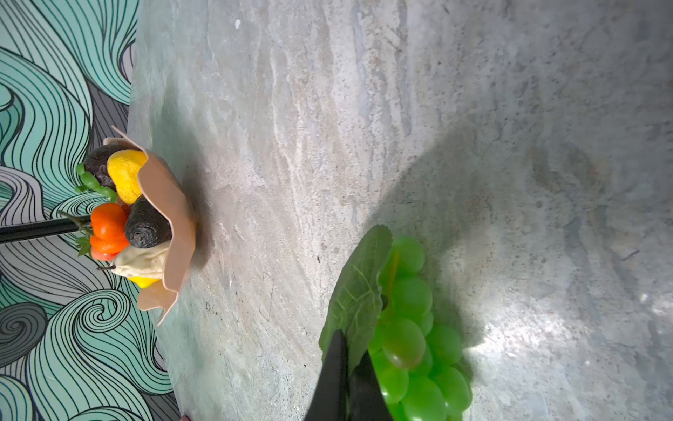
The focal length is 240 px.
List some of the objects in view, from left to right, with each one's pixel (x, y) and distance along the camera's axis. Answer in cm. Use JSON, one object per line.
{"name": "dark avocado", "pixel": [95, 162], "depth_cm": 29.9}
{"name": "yellow lemon", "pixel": [123, 166], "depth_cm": 27.4}
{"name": "dark avocado", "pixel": [145, 227], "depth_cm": 25.8}
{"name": "beige wavy bowl", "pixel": [157, 183], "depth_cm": 26.5}

